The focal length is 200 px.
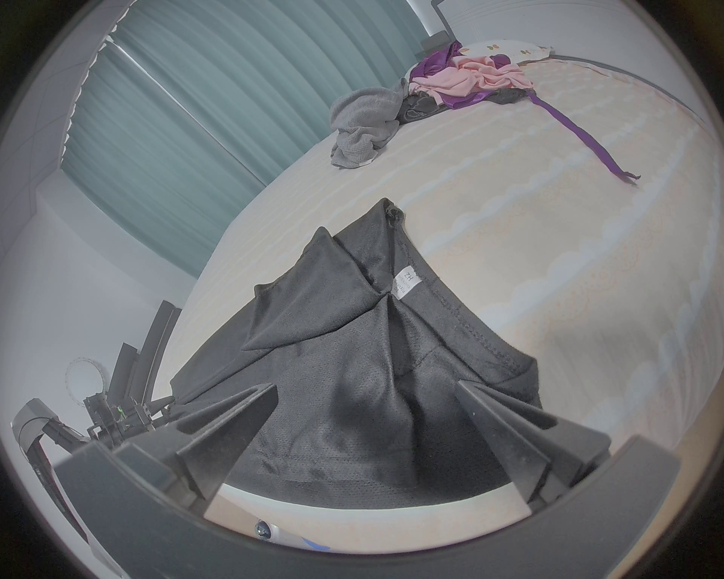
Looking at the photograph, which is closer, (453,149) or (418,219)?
(418,219)

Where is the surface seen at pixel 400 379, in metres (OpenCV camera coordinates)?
(0.021, 0.049, 0.101)

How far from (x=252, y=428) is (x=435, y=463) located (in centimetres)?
8.1

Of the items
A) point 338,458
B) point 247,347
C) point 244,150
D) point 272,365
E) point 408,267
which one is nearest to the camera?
point 338,458

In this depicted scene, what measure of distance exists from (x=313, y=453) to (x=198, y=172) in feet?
6.715

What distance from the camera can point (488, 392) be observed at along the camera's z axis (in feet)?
0.222

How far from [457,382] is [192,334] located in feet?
2.065

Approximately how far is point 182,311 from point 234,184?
1167 millimetres

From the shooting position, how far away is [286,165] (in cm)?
131.3

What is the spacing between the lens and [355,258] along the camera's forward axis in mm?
177

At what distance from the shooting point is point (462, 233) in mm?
136

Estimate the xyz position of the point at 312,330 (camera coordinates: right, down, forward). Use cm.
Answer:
(-4.1, 3.3, 15.8)

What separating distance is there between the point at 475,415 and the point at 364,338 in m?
0.077

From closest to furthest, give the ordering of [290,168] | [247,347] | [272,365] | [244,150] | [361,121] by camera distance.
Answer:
[272,365] → [247,347] → [361,121] → [290,168] → [244,150]

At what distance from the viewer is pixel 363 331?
0.423 ft

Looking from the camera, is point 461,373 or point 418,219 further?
point 418,219

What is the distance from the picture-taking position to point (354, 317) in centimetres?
14.3

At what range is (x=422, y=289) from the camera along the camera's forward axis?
132 mm

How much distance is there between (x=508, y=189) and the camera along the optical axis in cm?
13.0

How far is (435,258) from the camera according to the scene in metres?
0.140

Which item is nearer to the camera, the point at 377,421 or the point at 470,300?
the point at 377,421

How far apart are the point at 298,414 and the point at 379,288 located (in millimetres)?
106

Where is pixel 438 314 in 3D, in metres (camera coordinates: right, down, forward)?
(0.048, 0.015, 0.116)
